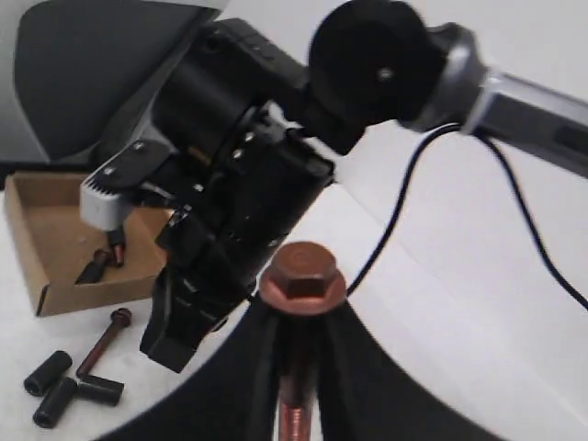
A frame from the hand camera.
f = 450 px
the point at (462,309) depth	768 millimeters
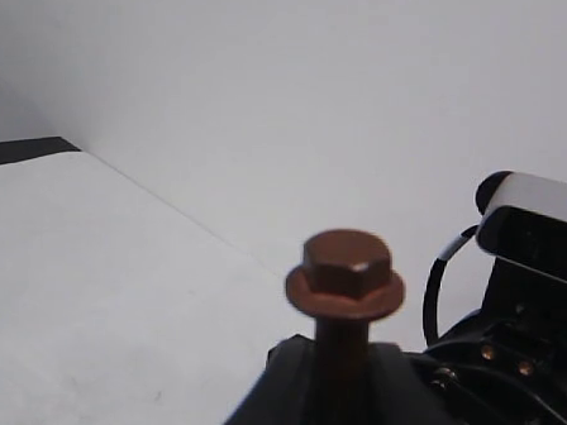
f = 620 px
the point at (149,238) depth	749 millimeters
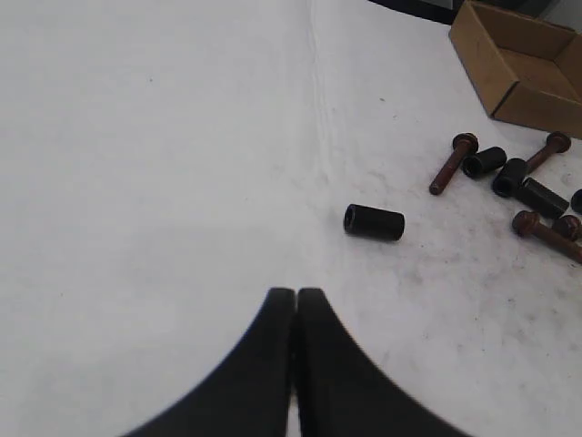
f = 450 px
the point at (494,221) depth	323 millimeters
